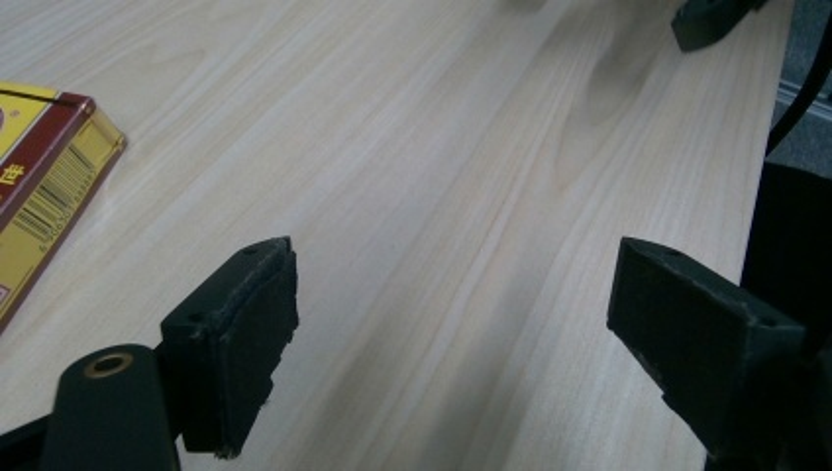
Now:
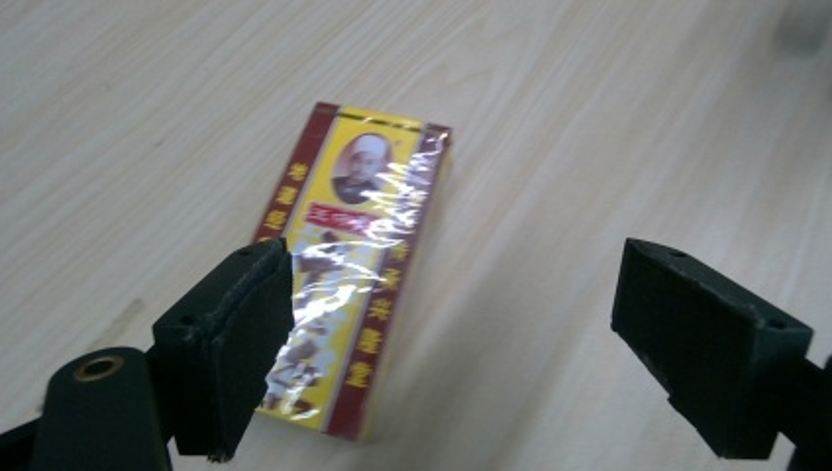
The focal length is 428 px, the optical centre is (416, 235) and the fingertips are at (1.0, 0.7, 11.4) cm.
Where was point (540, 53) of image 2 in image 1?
[266, 33]
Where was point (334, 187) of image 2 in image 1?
out of view
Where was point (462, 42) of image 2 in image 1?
[181, 22]
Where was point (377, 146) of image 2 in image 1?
out of view
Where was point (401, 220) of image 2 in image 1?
out of view
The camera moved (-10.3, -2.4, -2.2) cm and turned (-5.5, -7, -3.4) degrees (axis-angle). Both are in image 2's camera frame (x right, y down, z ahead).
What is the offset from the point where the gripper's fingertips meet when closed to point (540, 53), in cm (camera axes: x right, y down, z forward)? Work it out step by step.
Match in image 1: (266, 33)
Lens distortion: small
Corrected for the turn = (266, 33) rotated by (5.5, 7, 3.4) degrees = (330, -19)
Parallax in x = 330 - 540 = -210 px
Pixels from centre = 330 - 416 = -86 px
Depth = (focal length * move right - pixels from centre * move ahead) / parallax = (428 * (-10.3) - (-86) * (-2.2)) / (-210) = (-4408.4 - 189.2) / (-210) = -4597.6 / (-210) = 21.9 cm
Right of the camera = (x - centre x) * depth / focal length = (540 - 416) * 21.9 / 428 = 6.3 cm
Down from the camera = (y - centre y) * depth / focal length = (53 - 235) * 21.9 / 428 = -9.3 cm
Offset = (right, down, depth) - fingertips = (6.3, -9.3, 21.9) - (1.0, 0.7, 11.4) = (5.3, -10.0, 10.5) cm
Would closing now pinch that exact spot? no
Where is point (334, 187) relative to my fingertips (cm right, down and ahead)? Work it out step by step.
Match in image 1: out of view, so can't triangulate
Depth ~ 16.2 cm
Right of the camera = (x - centre x) * depth / focal length = (334 - 416) * 16.2 / 428 = -3.1 cm
Down from the camera = (y - centre y) * depth / focal length = (187 - 235) * 16.2 / 428 = -1.8 cm
Offset = (right, down, depth) - fingertips = (-3.1, -1.8, 16.2) - (1.0, 0.7, 11.4) = (-4.1, -2.5, 4.8) cm
Would closing now pinch that exact spot? no
